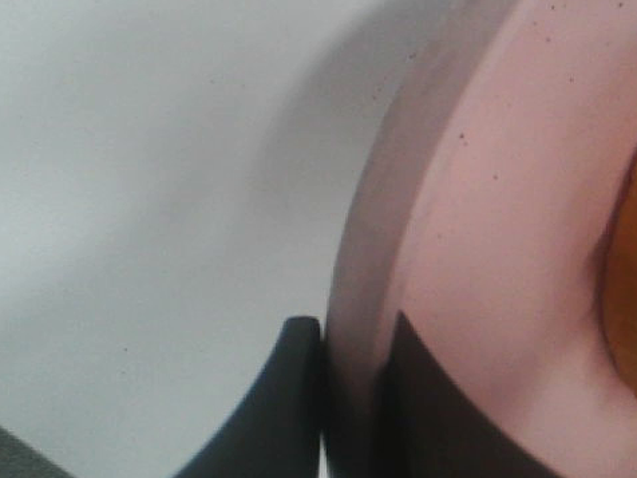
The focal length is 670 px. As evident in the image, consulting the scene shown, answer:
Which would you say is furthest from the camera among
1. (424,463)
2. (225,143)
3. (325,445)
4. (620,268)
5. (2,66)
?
(225,143)

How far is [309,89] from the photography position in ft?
0.747

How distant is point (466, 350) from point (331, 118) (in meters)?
0.128

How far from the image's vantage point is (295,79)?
224 mm

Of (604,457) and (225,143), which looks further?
(225,143)

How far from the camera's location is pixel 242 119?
0.219m

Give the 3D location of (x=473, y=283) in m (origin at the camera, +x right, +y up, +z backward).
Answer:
(0.028, -0.008, -0.123)

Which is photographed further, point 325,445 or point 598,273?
point 598,273

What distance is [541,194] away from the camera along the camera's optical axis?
12.7 cm

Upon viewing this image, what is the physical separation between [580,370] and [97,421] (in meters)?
0.154

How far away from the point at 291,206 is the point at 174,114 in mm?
54

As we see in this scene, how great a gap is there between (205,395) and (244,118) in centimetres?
9.9

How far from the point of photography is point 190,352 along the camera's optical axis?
236mm

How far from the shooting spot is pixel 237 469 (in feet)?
0.239

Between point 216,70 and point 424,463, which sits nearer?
point 424,463

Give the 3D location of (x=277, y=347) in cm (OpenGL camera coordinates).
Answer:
(-0.6, -1.6, -10.3)

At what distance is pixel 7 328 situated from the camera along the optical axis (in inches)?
7.99

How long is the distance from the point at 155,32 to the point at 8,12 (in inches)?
1.55

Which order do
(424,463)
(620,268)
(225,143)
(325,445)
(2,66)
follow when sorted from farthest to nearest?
(225,143)
(2,66)
(620,268)
(325,445)
(424,463)

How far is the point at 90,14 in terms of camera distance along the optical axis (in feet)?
0.616

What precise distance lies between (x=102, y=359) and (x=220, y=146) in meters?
0.078

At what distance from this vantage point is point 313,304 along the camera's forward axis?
0.839ft

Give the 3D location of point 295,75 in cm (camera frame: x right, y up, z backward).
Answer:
(-0.8, 5.5, -22.3)
